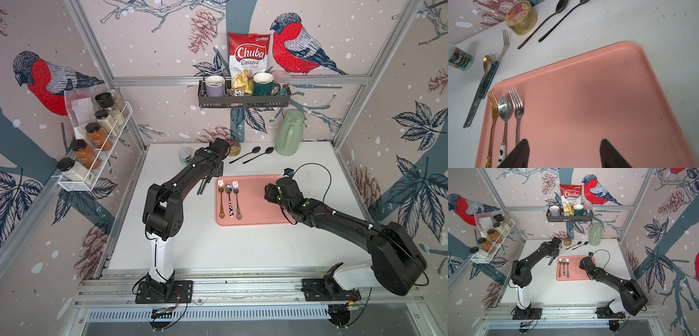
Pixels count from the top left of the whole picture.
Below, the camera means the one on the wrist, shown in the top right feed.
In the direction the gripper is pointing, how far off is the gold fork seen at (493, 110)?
about 0.165 meters
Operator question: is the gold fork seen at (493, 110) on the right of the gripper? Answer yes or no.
no
